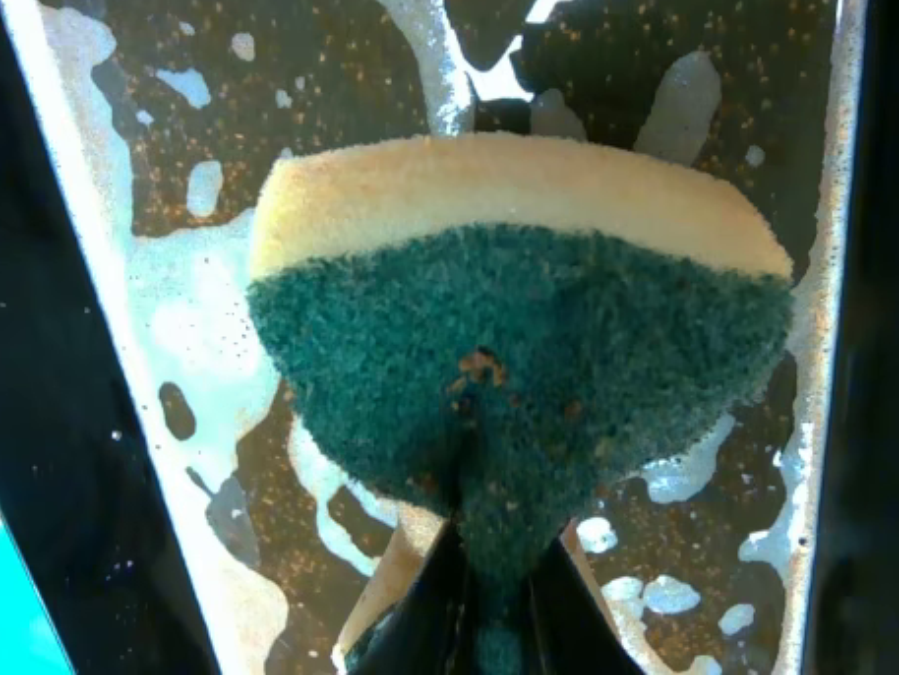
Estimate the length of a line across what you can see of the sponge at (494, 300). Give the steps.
Actual size ≈ 5.3 cm
Opposite edges: (347, 470), (625, 151)
Apparent size = sqrt((625 - 347)^2 + (470 - 151)^2) = 423 px
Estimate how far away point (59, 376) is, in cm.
14.9
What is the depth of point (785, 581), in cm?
16.3
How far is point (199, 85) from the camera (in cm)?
13.4
